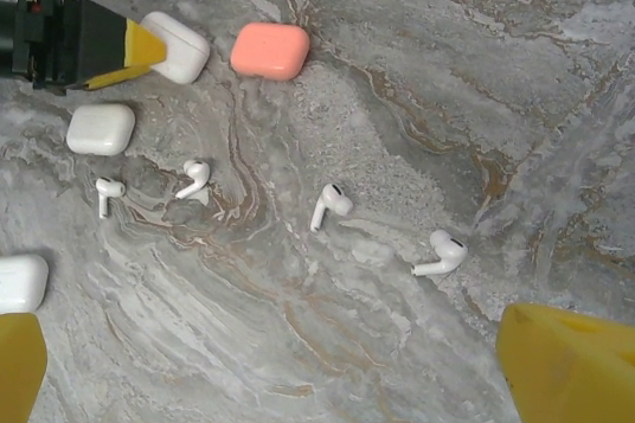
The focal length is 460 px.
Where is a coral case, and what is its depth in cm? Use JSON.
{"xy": [269, 51], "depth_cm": 34.5}
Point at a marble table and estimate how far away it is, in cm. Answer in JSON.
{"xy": [419, 25], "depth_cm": 33.2}
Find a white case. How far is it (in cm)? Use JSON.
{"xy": [175, 47], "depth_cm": 37.3}
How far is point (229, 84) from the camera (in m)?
0.372
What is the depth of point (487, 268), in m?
0.257
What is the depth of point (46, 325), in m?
0.344
